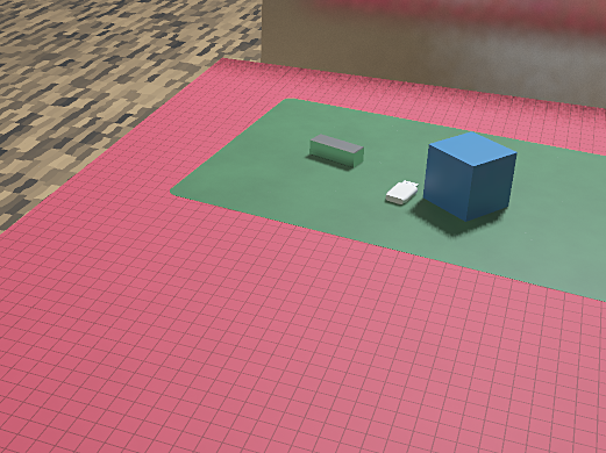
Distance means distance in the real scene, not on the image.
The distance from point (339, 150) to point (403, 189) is 9.1 centimeters.
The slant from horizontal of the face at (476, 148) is 0°.
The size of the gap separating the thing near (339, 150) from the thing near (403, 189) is 5.8 centimeters.
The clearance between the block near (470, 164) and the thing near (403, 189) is 0.7 centimeters.
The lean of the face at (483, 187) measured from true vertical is 0°.
